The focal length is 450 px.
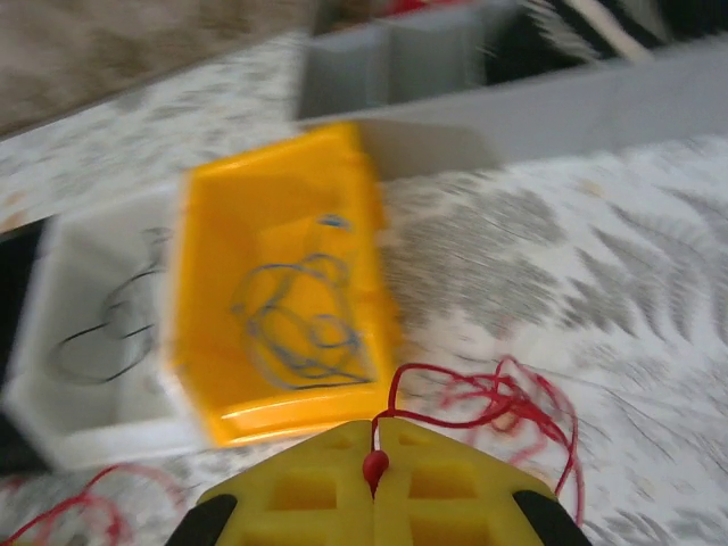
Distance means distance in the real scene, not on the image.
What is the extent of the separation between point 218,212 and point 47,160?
1.146 feet

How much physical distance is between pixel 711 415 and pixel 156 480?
0.34 metres

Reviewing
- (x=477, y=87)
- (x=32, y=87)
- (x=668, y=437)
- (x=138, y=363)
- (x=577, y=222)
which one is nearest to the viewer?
(x=668, y=437)

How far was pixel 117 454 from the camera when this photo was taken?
285mm

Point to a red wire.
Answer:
(501, 393)

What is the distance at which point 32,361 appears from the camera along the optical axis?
11.19 inches

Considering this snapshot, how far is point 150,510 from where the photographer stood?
300 mm

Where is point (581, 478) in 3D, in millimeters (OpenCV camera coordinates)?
(113, 108, 231)

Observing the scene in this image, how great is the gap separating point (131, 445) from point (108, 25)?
45.3 cm

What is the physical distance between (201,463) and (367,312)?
0.583 ft

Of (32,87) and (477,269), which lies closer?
(477,269)

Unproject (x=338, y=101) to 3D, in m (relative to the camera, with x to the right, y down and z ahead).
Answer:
(-0.024, -0.141, 0.367)

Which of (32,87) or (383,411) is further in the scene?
(32,87)

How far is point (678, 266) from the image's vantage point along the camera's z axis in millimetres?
257

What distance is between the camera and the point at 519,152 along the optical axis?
0.30 m

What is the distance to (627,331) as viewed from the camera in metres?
0.25

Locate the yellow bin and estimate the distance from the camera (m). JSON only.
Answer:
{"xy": [286, 420], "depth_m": 0.256}

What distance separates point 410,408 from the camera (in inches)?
10.77

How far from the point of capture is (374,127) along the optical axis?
0.28 meters
